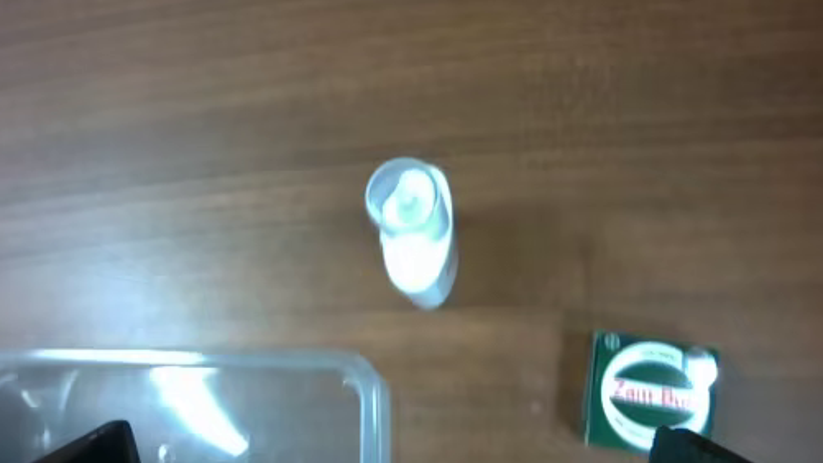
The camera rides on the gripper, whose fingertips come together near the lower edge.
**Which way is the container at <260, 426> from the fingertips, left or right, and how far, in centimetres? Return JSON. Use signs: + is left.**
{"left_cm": 9.4}

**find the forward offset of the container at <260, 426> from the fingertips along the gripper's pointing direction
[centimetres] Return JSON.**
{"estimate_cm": 18.8}

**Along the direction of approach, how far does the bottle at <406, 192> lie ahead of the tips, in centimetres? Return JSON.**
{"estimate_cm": 13.4}

